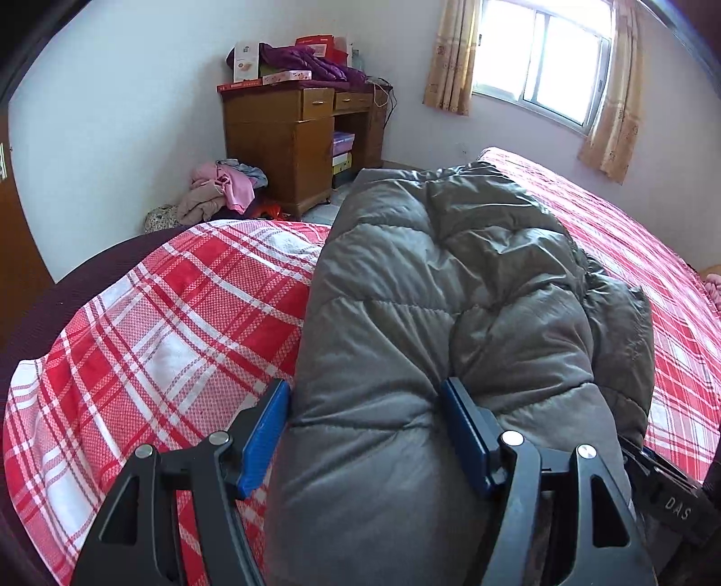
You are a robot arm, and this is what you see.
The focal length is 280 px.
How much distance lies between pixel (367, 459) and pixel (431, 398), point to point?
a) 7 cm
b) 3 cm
b)
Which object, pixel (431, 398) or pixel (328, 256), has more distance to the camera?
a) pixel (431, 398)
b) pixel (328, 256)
b)
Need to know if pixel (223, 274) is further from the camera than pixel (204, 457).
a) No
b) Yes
b)
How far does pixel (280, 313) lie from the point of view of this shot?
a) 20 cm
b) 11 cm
a)
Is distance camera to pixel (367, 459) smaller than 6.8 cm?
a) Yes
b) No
b)
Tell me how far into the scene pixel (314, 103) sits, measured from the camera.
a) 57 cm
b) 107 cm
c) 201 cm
b)
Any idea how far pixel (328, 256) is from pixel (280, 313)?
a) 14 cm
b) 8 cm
b)
